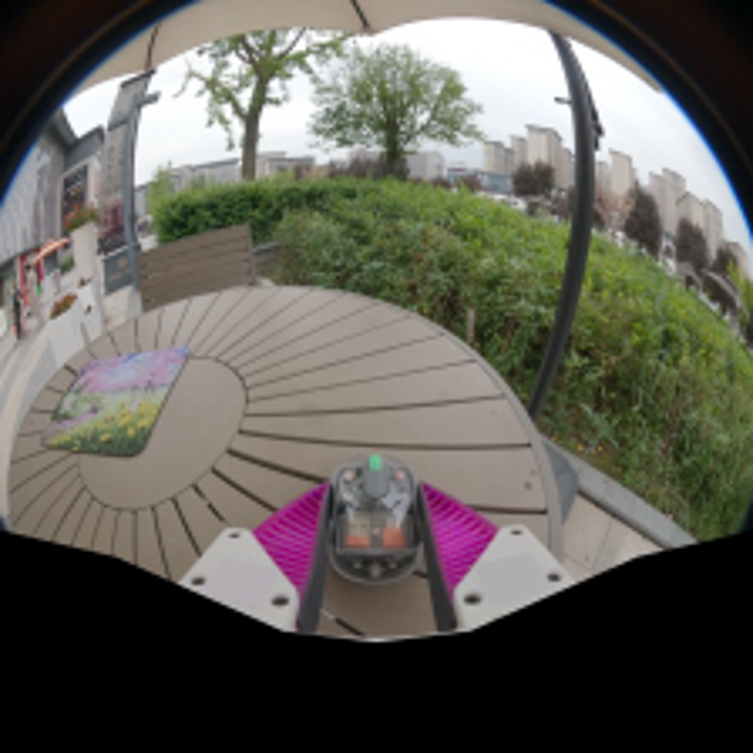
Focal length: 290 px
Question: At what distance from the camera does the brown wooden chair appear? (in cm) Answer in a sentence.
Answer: It's 92.9 cm away.

